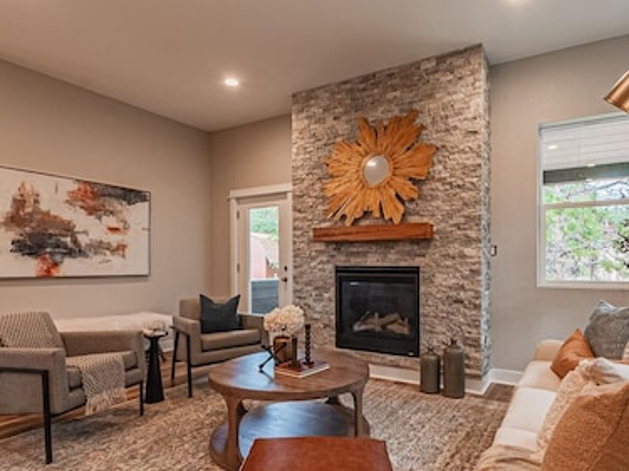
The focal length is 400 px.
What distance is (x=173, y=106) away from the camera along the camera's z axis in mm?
5280

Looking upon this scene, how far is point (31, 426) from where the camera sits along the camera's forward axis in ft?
9.62

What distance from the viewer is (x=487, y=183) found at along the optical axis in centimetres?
367

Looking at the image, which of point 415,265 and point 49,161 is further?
point 49,161

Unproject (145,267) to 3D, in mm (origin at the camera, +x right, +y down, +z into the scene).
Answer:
(-2030, 432, 5167)

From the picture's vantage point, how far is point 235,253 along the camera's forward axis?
574 cm

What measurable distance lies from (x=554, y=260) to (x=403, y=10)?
252 cm

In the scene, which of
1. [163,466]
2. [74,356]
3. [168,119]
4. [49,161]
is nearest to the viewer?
[163,466]

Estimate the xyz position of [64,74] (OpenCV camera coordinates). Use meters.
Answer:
(-2.48, -1.59, 4.53)

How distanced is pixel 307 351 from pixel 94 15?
3085 millimetres

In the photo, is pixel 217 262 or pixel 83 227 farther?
pixel 217 262

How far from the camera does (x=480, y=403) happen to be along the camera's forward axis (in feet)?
9.99

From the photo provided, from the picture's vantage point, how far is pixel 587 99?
3421 millimetres

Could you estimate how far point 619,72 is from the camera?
3.33 metres

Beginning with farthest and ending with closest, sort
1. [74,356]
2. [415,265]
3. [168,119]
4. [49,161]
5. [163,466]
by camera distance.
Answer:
1. [168,119]
2. [49,161]
3. [415,265]
4. [74,356]
5. [163,466]

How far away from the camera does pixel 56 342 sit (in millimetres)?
3146

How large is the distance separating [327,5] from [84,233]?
3.43 m

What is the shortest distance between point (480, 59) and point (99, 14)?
10.2 feet

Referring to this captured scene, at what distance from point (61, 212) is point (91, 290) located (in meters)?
0.88

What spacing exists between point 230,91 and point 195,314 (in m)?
2.49

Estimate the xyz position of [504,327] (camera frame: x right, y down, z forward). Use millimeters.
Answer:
(1860, 908, 3644)

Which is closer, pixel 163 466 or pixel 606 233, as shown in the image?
pixel 163 466

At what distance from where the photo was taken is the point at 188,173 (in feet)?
19.2
